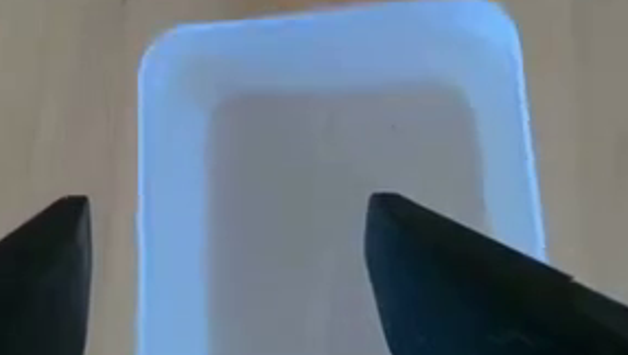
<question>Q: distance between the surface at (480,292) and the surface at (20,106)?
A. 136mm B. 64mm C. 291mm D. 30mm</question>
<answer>C.</answer>
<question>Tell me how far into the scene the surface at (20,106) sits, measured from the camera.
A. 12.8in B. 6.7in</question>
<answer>A.</answer>
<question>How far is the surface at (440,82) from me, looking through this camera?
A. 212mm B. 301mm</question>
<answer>B.</answer>
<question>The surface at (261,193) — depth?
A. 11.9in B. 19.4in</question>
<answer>A.</answer>
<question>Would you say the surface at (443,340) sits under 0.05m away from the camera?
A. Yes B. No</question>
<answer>B.</answer>
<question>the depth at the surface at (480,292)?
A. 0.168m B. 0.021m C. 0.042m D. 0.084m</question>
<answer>D.</answer>
